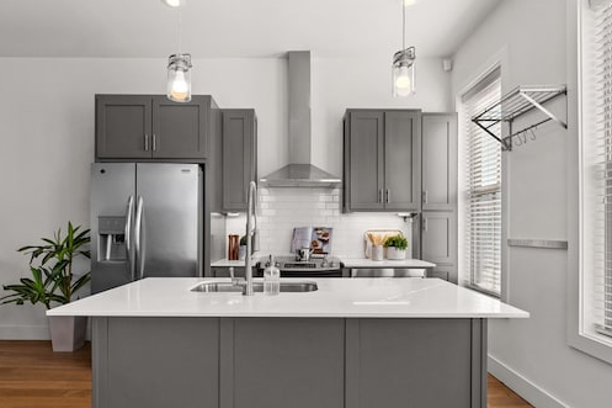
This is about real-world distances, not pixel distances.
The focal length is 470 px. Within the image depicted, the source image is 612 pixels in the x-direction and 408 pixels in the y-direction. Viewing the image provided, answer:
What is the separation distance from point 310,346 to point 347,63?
3475mm

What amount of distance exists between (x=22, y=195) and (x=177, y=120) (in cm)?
194

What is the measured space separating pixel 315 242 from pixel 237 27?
209 cm

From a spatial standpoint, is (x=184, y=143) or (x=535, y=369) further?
(x=184, y=143)

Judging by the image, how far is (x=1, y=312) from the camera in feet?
15.3

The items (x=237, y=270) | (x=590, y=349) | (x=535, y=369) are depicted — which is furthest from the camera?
(x=237, y=270)

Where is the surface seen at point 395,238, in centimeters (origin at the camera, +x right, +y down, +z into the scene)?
(84, 32, 442)

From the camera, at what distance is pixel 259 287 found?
2704mm

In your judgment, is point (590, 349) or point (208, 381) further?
point (590, 349)

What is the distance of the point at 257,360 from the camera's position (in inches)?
79.6

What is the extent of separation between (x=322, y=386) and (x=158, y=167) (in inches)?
103

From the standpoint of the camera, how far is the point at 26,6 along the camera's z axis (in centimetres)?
371

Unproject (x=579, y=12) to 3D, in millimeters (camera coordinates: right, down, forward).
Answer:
(1475, -1027, 2626)

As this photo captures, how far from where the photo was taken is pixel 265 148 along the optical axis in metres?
4.77

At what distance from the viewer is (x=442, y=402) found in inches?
79.0

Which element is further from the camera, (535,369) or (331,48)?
(331,48)

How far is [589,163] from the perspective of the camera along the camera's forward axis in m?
2.55

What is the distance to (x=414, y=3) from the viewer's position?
11.9 feet

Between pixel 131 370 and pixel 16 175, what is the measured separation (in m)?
3.61

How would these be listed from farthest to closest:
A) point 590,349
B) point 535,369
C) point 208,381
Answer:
point 535,369, point 590,349, point 208,381

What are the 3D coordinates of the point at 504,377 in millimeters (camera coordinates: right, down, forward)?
(1476, 1294, 3482)

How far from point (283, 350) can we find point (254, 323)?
0.17 m

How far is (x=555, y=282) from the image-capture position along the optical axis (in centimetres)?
280
